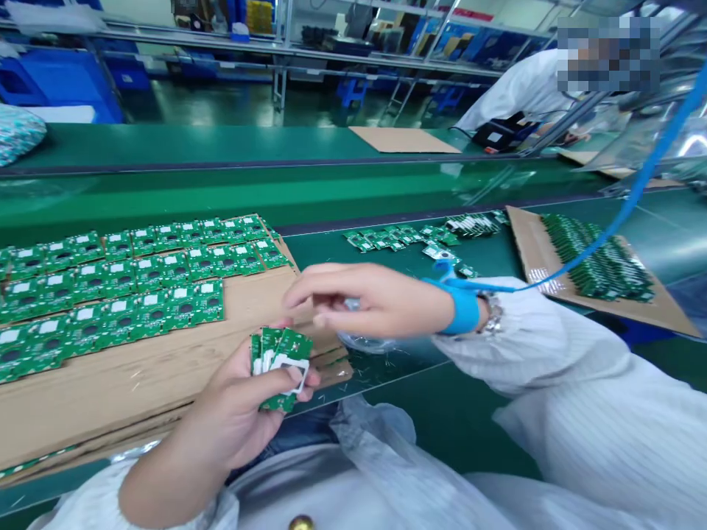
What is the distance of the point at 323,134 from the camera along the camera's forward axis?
416.8 cm

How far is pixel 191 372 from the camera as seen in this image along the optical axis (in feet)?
0.640

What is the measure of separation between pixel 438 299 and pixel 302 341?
0.111m

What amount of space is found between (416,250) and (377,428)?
1.291 feet

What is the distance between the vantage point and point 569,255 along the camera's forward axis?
0.667 m

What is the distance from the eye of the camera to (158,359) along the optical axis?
0.192 meters

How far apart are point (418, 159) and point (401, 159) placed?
59 millimetres

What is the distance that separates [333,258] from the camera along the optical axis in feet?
1.469

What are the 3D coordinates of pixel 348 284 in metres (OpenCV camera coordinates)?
(-0.005, 0.018, 0.160)

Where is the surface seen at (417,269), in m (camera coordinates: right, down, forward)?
(0.117, 0.012, 0.498)

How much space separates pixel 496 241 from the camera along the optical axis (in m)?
0.647

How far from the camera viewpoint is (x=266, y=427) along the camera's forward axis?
15.8cm

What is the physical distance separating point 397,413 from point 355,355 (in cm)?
14.7

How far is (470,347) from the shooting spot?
21.5 centimetres

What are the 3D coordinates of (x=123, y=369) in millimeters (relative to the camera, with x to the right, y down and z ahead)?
(-218, 135, 176)

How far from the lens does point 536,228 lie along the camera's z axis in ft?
2.384
